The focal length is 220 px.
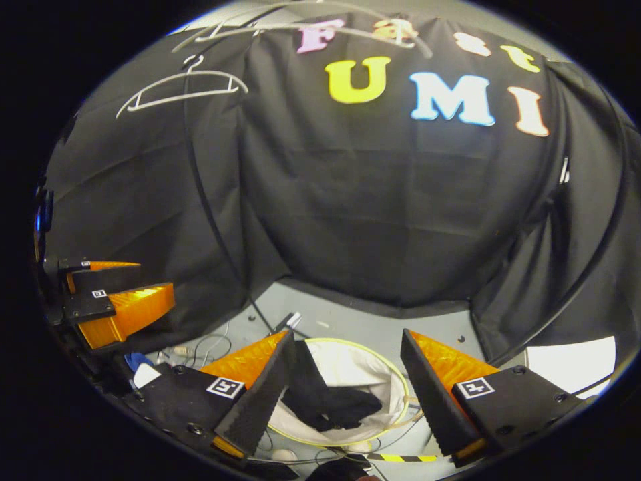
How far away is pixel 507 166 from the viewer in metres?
0.513

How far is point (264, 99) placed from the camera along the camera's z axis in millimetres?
828

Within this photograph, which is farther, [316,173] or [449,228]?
[316,173]

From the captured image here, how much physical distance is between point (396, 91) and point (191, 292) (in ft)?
4.544

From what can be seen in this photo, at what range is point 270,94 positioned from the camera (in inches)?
31.70

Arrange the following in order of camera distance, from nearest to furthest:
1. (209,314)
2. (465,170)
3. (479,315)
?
(465,170) < (479,315) < (209,314)

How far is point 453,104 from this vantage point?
0.527 m

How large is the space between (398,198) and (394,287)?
489 millimetres

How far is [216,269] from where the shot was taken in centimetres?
101.0

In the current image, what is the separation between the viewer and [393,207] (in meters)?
0.799

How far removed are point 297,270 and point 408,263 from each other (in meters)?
0.643

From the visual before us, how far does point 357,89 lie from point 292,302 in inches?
49.69

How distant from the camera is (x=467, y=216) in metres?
0.669

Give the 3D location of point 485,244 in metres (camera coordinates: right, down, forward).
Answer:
(0.665, 0.013, 0.681)

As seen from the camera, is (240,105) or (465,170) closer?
(465,170)

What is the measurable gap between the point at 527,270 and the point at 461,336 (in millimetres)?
479

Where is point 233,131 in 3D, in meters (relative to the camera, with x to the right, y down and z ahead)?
(-0.480, -0.641, 0.921)

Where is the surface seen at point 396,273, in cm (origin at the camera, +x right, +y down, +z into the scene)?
(34.7, 17.2, 92.0)

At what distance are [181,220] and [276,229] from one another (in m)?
0.497

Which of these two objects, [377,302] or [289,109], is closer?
[289,109]

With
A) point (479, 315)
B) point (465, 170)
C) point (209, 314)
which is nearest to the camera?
point (465, 170)

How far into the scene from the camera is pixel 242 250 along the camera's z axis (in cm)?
110.6

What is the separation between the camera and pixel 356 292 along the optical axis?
1.092 metres
